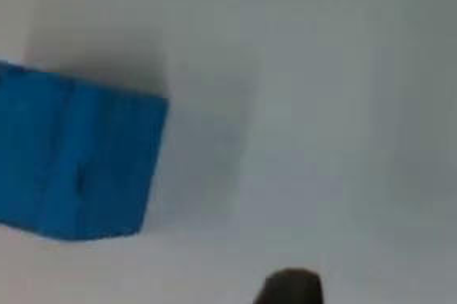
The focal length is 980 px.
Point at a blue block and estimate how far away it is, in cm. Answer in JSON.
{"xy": [49, 155], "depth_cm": 30.1}
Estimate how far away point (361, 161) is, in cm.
33.6
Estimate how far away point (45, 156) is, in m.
0.301
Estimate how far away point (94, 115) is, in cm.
30.2
